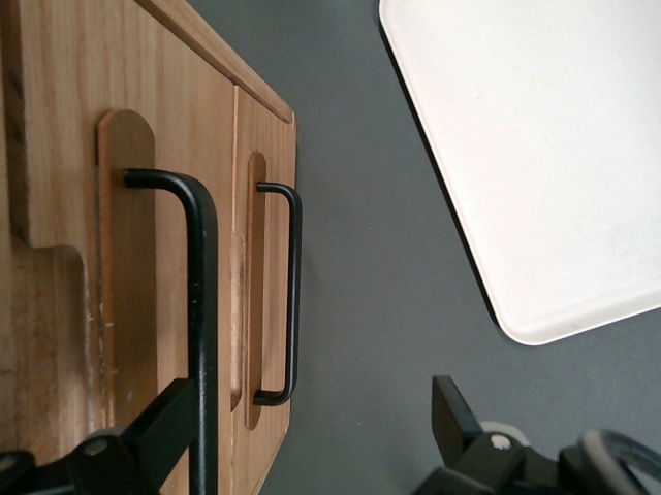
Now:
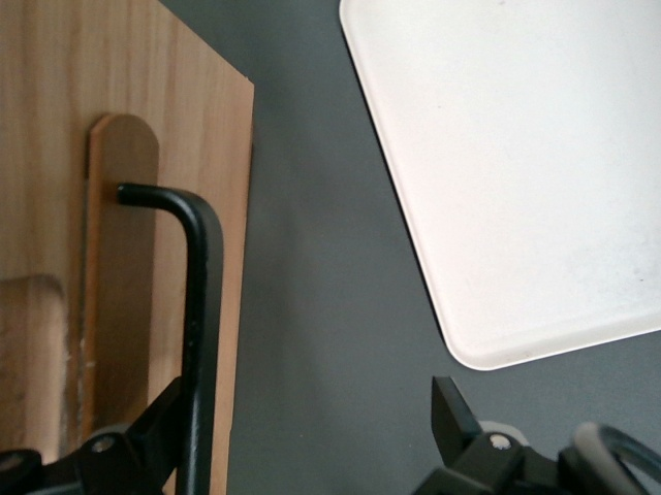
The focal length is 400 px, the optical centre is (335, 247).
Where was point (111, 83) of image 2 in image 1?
moved
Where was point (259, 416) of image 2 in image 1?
[316, 407]
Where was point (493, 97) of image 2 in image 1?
[529, 86]
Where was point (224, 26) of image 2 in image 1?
[264, 30]
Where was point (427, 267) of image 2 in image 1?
[474, 251]
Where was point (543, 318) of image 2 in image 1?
[588, 291]
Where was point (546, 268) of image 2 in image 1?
[588, 245]
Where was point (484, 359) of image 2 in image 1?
[534, 334]
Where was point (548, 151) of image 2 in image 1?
[585, 134]
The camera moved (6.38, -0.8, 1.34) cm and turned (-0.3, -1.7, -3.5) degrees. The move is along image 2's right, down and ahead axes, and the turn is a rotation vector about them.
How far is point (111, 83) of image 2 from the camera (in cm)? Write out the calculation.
Same point in image 1: it moved, so can't triangulate
Depth by eye ≈ 13.7 cm
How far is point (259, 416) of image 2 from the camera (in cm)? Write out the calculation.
Same point in image 1: (316, 407)
Lens distortion: small
With the camera's turn undone = (316, 407) rotated by (0.3, 1.7, 3.5) degrees = (318, 403)
Shift in x = 318 - 259 = 59 px
Pixels from centre = 318 - 335 = -17 px
Depth = (focal length × move right - pixels from centre × move ahead) / shift = (400 × 6.38 - (-17) × 1.34) / 59 = (2552 - (-22.78)) / 59 = 2574.78 / 59 = 43.6 cm
